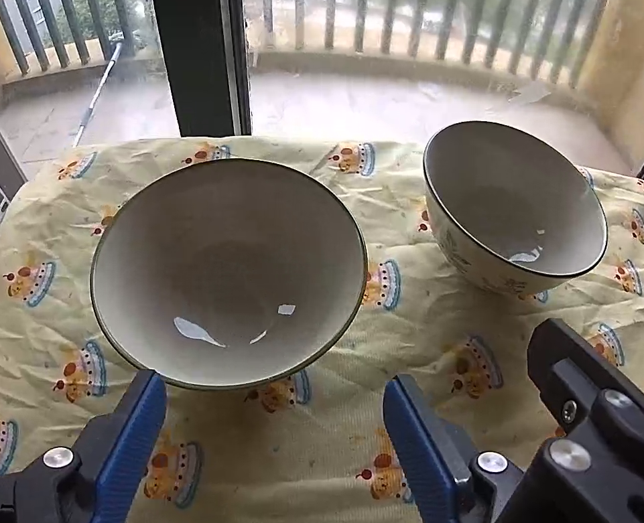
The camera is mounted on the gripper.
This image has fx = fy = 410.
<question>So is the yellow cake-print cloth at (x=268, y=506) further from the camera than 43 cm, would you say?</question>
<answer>Nope.</answer>
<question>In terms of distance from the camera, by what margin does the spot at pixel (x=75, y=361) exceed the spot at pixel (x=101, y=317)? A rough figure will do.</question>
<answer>5 cm.</answer>
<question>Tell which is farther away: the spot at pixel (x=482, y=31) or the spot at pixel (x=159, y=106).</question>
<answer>The spot at pixel (x=159, y=106).</answer>
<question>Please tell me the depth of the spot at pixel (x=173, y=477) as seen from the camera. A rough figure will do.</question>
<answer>18 cm.</answer>
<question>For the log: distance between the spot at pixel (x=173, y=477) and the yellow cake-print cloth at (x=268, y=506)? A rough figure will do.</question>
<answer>5 cm.</answer>
